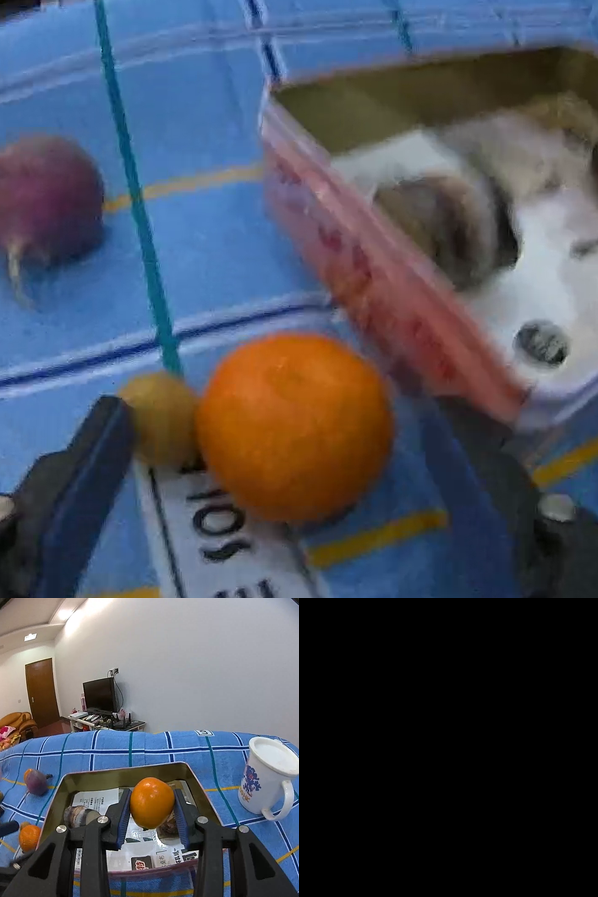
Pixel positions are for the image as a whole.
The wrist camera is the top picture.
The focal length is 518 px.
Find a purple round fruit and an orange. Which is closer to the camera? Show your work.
Purple round fruit: at (41, 198), depth ≈ 16.6 cm
Orange: at (295, 426), depth ≈ 10.2 cm
Comparison: 10.2 < 16.6
Closer to the camera: orange
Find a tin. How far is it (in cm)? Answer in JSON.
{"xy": [376, 270], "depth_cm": 13.8}
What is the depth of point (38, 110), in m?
0.22
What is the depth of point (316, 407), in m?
0.10
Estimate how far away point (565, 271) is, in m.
0.18
